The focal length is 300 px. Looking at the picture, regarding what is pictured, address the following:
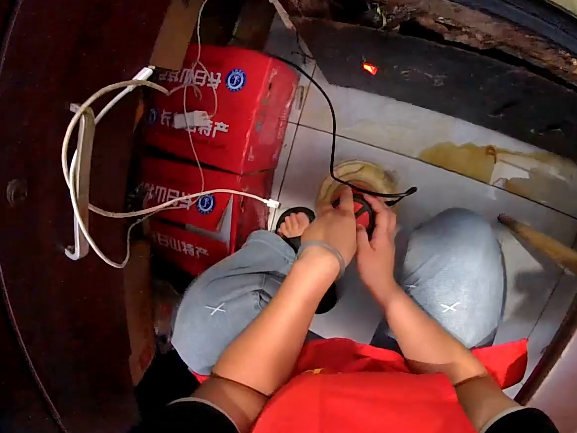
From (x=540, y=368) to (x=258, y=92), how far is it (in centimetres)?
65.3

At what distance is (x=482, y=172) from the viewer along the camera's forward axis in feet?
2.022

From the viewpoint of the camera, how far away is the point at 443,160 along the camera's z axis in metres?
0.605

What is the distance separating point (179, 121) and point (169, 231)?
0.771 feet

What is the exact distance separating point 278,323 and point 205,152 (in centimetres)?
36.8

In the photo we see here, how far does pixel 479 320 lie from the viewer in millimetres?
378

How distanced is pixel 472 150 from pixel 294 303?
546 mm

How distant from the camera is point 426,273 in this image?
1.393 feet

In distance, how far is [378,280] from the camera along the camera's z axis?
1.354 ft

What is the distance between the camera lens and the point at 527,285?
0.614 metres

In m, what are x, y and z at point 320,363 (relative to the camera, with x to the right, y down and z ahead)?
(0.037, 0.206, 0.389)

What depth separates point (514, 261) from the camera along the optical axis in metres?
0.605

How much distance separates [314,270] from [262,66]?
1.233ft

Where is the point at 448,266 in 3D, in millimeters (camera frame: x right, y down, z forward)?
(240, 80, 411)

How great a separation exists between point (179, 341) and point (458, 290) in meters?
0.407

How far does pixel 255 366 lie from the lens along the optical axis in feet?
1.057

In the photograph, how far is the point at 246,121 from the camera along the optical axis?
0.532 metres

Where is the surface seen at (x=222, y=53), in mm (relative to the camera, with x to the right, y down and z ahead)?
(-143, -314, 528)
